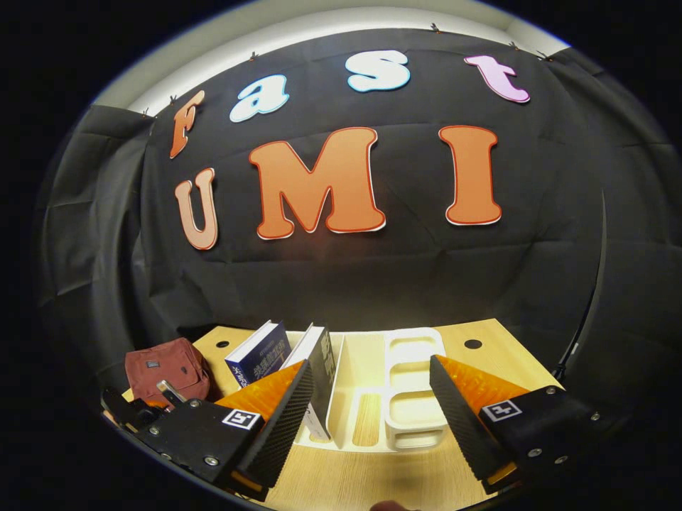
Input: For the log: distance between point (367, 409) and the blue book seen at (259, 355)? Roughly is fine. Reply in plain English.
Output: Estimated: 10 inches.
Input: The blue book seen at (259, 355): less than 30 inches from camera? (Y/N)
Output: Y
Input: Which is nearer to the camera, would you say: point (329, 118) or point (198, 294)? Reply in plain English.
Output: Point (329, 118).
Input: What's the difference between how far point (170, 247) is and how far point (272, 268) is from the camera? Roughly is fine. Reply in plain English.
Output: About 4 inches.
